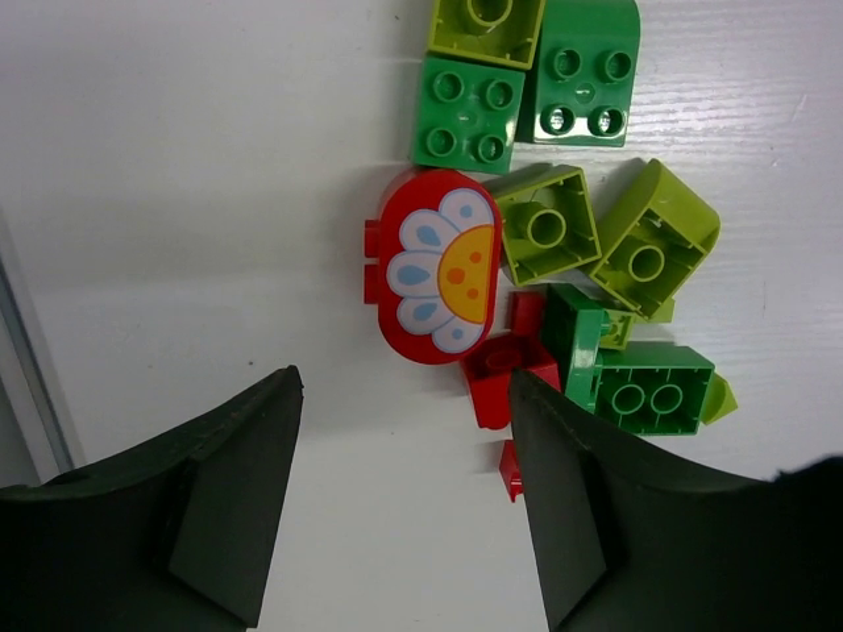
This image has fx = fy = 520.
A scanner reads this picture one horizontal line at a time, beginning with the top line. Which of the edge strip or the lime brick @ (547, 224) does it reach first? the lime brick
Scanning this photo from bottom to top, which of the dark green bricks or the edge strip do you reach last? the dark green bricks
If a pointer landed on the edge strip when it was meant for the red flower brick @ (441, 283), which direction would correct it, right or left? right
After a quarter turn counterclockwise, is the red flower brick @ (441, 283) below or above the edge strip? above
